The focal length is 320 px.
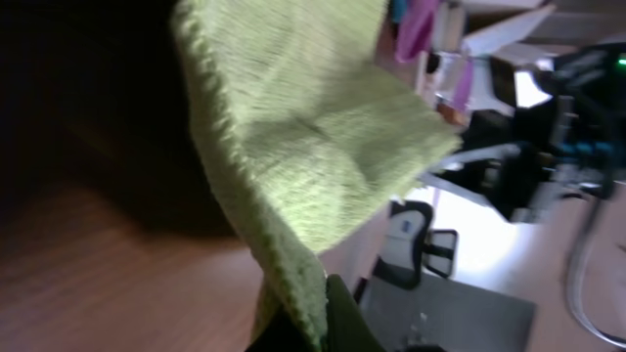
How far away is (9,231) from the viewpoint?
75 mm

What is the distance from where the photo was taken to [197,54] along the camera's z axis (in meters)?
0.110

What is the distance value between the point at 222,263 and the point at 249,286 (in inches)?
1.68

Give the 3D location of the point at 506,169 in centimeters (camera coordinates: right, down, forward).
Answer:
(15.6, -0.6, 25.8)

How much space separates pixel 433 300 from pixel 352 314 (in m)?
3.186

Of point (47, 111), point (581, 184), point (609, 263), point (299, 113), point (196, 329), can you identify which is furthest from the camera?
point (609, 263)

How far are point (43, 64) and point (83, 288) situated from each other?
0.064 m

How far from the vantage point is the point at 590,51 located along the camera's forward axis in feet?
0.834

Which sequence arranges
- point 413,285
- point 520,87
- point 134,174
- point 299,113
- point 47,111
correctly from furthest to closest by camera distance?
point 413,285 → point 520,87 → point 299,113 → point 134,174 → point 47,111

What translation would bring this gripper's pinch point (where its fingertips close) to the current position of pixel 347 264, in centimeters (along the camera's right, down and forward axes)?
(5.1, 10.2, 39.5)

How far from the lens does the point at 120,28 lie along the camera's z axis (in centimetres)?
9.1

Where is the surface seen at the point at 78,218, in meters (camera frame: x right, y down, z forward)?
(-0.068, 0.012, 0.090)

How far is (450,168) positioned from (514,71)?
0.090 metres

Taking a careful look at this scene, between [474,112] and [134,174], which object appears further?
[474,112]

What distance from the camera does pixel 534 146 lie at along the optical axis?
24.7 centimetres

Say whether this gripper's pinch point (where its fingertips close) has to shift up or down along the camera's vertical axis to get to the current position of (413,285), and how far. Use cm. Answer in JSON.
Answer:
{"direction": "down", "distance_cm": 59.8}

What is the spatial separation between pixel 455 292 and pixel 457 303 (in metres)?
0.102

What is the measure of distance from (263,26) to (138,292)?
129 millimetres

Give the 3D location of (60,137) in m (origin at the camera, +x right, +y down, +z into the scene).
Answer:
(-0.066, -0.010, 0.081)

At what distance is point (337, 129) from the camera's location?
208 mm

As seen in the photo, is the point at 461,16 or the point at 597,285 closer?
the point at 461,16

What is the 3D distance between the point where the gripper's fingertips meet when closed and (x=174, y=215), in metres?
0.065

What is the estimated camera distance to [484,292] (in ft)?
9.465

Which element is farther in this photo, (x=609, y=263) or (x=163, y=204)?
(x=609, y=263)

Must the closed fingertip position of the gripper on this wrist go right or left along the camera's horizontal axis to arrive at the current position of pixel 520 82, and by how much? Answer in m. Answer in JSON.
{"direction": "right", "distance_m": 0.156}

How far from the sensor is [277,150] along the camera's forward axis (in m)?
0.149

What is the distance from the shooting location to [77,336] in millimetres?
96
